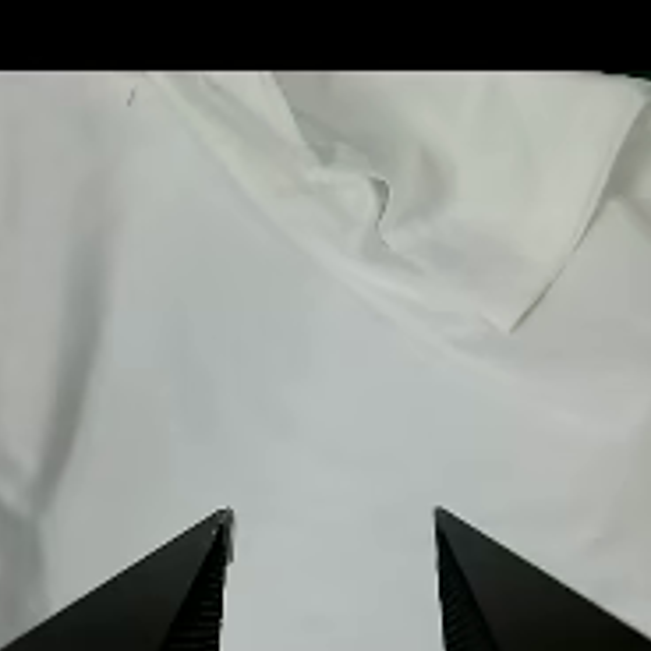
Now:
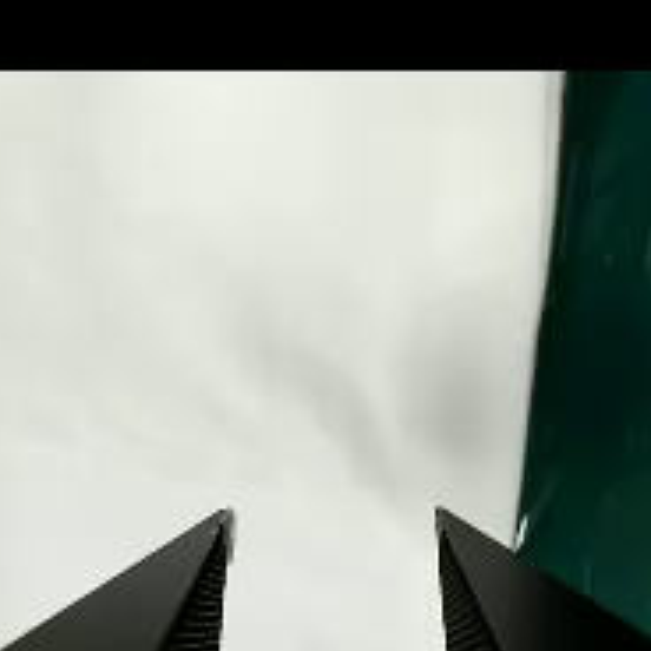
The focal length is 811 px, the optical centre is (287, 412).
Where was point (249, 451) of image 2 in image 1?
[503, 380]
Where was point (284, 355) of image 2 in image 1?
[542, 314]
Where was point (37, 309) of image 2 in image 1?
[373, 277]
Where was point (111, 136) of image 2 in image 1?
[454, 173]
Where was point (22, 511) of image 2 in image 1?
[319, 421]
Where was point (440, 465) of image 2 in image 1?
[641, 394]
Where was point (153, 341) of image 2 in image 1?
[451, 301]
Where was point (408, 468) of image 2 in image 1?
[617, 396]
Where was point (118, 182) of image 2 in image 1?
[452, 200]
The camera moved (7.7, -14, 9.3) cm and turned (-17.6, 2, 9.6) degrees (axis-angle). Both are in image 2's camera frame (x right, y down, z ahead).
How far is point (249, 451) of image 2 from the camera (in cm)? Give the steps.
Same point in image 1: (503, 380)
Lens distortion: small
Without the rotation = (503, 380) rotated by (17.6, -2, -9.6) degrees = (456, 85)
Disparity in y = 85 − 451 = -366 px
Pixels from centre = 85 − 412 = -327 px
Depth = (focal length × move down − pixels from centre × move ahead) ÷ disparity = (811 × (-14) − (-327) × 9.3) ÷ (-366) = (-11354 − (-3041.1)) ÷ (-366) = -8312.9 ÷ (-366) = 22.7 cm
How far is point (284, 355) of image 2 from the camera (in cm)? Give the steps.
Same point in image 1: (542, 314)
Lens distortion: small
Without the rotation = (542, 314) rotated by (17.6, -2, -9.6) degrees = (491, 2)
Disparity in y = 2 − 355 = -353 px
Pixels from centre = 2 − 412 = -410 px
Depth = (focal length × move down − pixels from centre × move ahead) ÷ disparity = (811 × (-14) − (-410) × 9.3) ÷ (-353) = (-11354 − (-3813)) ÷ (-353) = -7541 ÷ (-353) = 21.4 cm
